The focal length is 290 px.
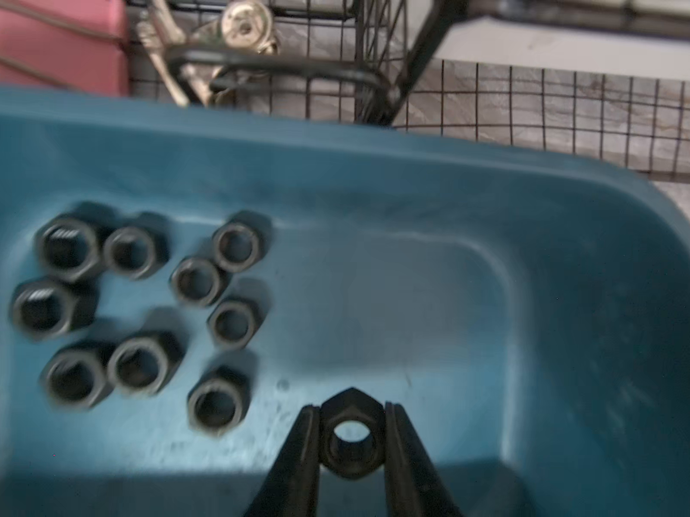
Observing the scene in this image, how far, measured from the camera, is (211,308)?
126 millimetres

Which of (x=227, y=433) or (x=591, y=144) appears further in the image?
(x=591, y=144)

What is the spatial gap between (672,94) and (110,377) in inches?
11.16

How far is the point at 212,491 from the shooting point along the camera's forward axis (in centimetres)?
12.8

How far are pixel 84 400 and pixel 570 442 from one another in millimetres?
190

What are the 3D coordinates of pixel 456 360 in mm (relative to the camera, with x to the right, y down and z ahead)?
(54, 46, 139)

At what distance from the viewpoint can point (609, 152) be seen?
0.457ft

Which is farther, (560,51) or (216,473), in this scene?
(216,473)

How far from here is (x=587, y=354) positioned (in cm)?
11.0

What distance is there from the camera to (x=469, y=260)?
13.8 centimetres

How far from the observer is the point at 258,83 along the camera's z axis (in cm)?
12.2

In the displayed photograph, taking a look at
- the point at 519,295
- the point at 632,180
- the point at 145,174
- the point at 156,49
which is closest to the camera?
the point at 632,180

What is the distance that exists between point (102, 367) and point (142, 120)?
0.096 metres

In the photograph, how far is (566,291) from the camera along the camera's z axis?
0.115 metres

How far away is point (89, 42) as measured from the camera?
104 mm

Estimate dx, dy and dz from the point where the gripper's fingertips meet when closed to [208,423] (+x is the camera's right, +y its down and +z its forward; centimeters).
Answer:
(-5.7, 1.1, 2.1)

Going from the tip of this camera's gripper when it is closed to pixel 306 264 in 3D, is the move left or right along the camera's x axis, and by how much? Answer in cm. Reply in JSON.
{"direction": "left", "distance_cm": 2.1}

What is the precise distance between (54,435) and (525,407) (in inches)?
8.00

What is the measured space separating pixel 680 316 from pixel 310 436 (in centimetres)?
11.0

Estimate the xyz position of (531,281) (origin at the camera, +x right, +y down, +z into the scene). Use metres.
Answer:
(0.086, 0.010, 0.130)

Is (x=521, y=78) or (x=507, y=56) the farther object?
(x=521, y=78)

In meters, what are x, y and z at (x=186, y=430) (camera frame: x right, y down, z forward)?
(-0.066, 0.068, 0.126)

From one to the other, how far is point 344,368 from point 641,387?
0.106 meters

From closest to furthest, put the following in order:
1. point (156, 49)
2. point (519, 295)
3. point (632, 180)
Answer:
point (632, 180) → point (156, 49) → point (519, 295)

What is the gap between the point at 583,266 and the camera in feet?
0.344

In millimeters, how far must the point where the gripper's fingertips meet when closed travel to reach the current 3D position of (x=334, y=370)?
39

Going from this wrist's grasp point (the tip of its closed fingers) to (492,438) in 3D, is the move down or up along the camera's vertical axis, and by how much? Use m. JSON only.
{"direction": "down", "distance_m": 0.034}
